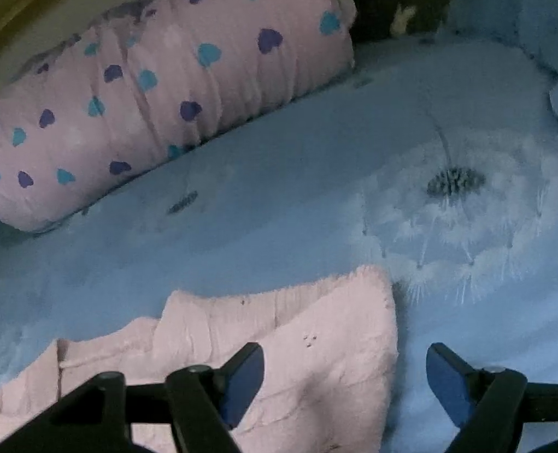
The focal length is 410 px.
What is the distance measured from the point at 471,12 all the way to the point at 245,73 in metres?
0.427

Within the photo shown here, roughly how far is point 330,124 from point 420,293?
368mm

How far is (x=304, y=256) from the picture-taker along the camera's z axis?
0.297 m

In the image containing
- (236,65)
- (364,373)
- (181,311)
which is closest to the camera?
(364,373)

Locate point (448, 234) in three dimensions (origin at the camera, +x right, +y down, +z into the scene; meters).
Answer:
(0.106, 0.004, 0.240)

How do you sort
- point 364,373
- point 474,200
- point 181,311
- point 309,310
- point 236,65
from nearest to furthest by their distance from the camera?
point 364,373 → point 309,310 → point 474,200 → point 181,311 → point 236,65

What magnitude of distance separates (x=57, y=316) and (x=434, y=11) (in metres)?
0.896

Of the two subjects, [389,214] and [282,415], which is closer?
[282,415]

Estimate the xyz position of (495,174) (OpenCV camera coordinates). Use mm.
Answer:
(157, -41, 266)

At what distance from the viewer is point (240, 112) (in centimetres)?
71.0

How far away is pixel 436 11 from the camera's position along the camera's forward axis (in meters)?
0.749

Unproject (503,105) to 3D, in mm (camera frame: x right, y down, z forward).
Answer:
(220, -127, 349)

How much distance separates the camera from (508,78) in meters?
0.403

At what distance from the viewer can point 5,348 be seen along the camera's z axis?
456 millimetres

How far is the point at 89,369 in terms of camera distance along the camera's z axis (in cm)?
30.4

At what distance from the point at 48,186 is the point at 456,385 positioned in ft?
2.793

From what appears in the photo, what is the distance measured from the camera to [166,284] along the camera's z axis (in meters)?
0.373

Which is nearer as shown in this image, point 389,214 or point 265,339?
point 265,339

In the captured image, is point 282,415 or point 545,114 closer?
point 282,415

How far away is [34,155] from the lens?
2.347 ft

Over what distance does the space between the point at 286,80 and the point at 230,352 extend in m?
0.548

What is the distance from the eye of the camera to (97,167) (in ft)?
2.418

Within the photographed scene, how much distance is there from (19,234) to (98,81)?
2.135 ft
